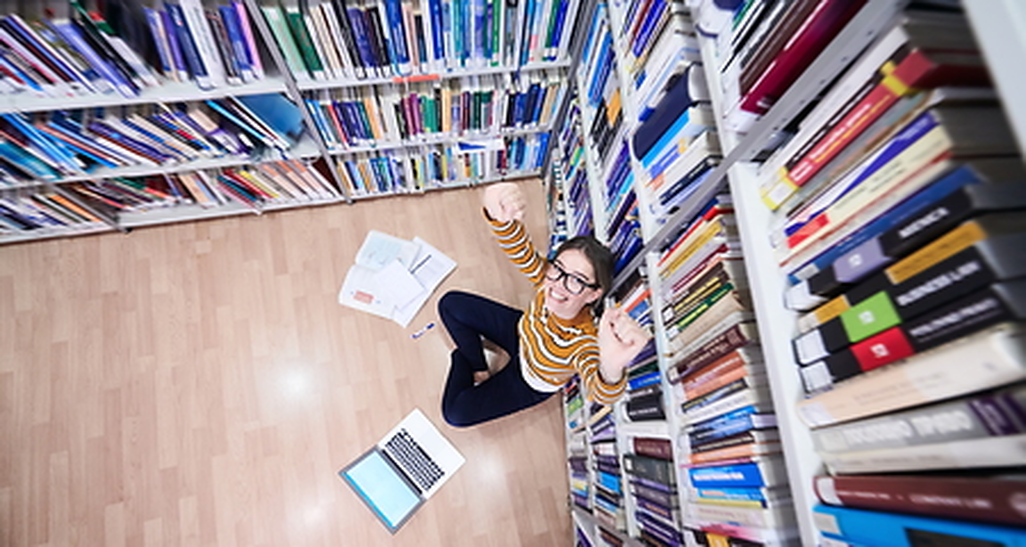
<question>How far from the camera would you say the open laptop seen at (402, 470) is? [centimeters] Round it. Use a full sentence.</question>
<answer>In this image, the depth of the open laptop seen at (402, 470) is roughly 237 centimeters.</answer>
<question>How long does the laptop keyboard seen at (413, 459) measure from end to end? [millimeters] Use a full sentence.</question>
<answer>Physically, the laptop keyboard seen at (413, 459) is about 269 millimeters in length.</answer>
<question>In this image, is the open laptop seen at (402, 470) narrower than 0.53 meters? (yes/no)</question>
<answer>Yes.</answer>
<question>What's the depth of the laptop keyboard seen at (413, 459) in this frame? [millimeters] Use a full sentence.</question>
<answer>From the viewpoint of this photo, the laptop keyboard seen at (413, 459) is 2384 millimeters away.</answer>
